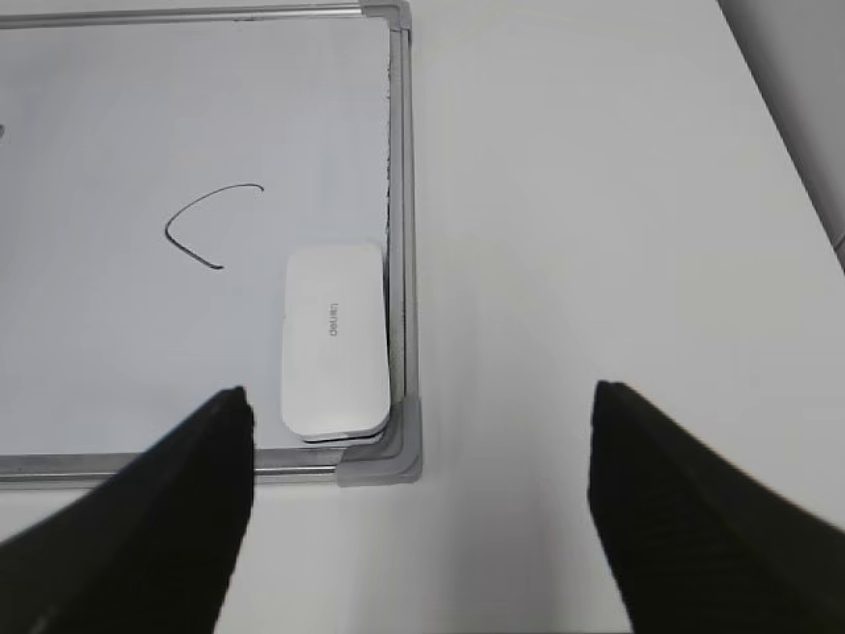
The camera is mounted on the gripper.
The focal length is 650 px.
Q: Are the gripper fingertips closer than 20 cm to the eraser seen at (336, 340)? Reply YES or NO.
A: NO
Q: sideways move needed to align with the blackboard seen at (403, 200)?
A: left: 0.5 cm
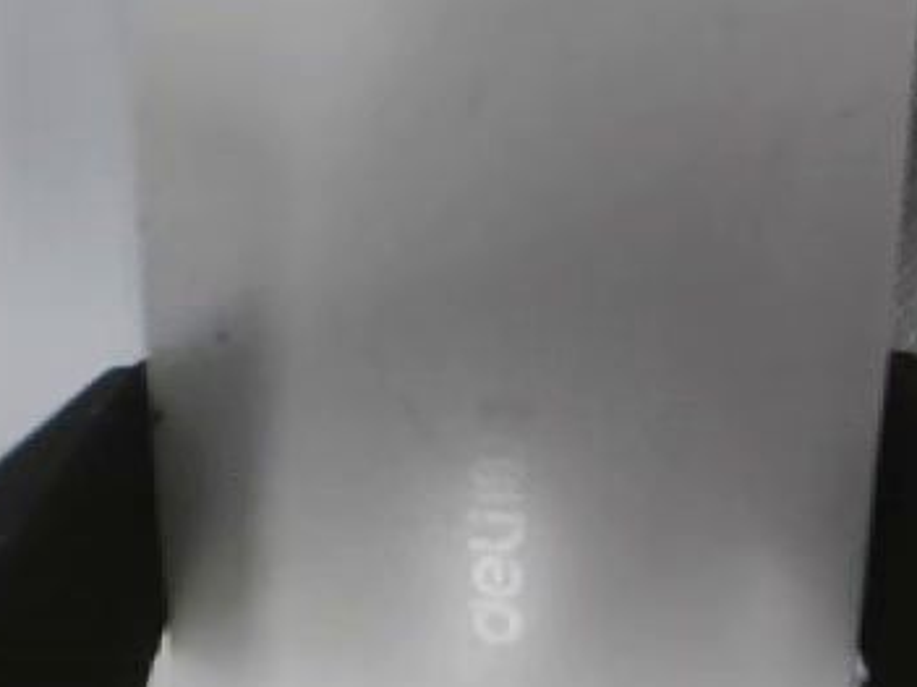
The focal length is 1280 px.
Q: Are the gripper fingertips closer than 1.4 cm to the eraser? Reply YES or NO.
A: NO
